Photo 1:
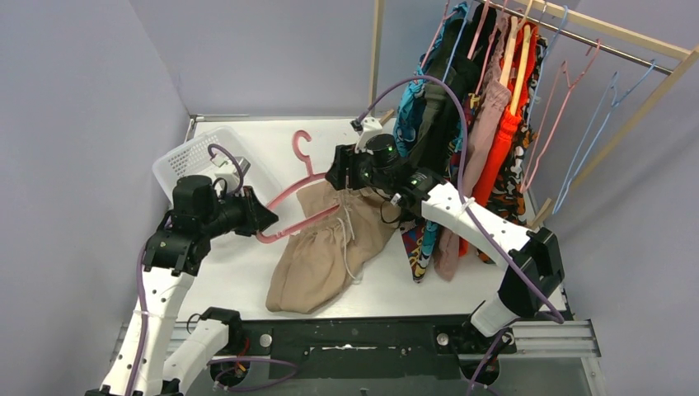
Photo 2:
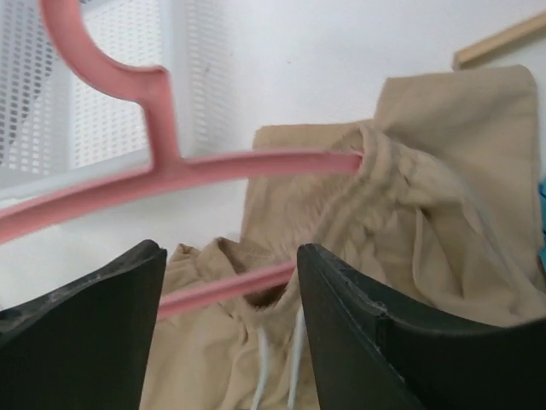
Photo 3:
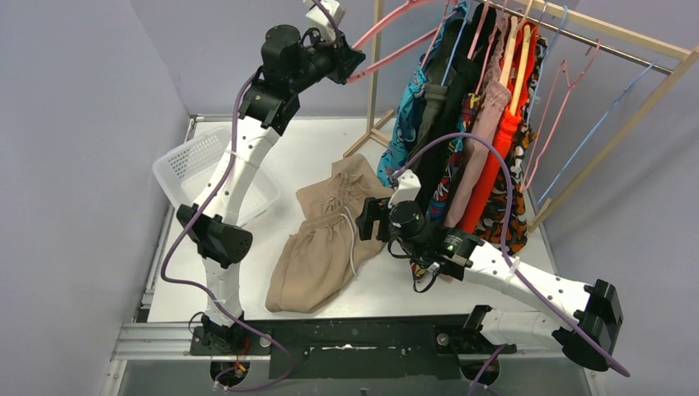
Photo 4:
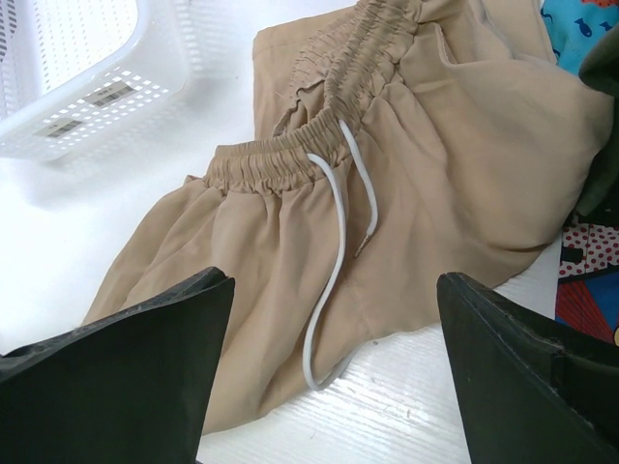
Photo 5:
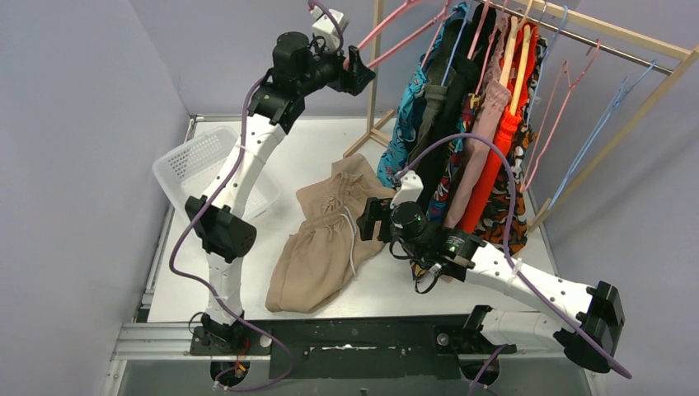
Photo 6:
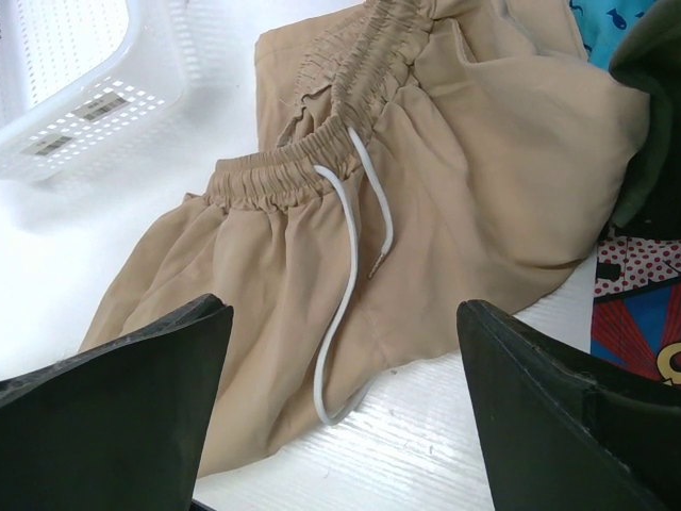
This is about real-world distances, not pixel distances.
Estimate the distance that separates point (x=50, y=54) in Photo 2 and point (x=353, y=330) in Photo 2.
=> 59.9 cm
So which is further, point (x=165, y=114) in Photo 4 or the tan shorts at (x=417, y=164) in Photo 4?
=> Point (x=165, y=114) in Photo 4
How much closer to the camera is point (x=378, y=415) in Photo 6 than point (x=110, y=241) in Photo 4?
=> 11.6 cm
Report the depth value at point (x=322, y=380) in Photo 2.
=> 11.1 cm
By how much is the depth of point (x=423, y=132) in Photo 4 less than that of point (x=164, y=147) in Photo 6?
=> 14.2 cm
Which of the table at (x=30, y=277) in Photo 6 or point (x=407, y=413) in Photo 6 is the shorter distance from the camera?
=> Point (x=407, y=413) in Photo 6
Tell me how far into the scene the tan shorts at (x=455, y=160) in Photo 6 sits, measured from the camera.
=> 29.7 cm
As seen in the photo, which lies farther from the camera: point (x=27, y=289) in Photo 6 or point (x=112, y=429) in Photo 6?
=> Point (x=27, y=289) in Photo 6
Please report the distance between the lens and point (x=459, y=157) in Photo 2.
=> 34.5 cm
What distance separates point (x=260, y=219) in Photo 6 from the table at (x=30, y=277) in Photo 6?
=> 31.2 cm
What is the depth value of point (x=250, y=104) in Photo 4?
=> 41.3 cm
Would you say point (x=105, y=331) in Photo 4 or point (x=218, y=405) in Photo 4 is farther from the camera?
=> Point (x=218, y=405) in Photo 4
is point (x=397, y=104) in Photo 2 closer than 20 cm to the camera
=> No
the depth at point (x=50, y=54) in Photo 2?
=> 50.5 cm
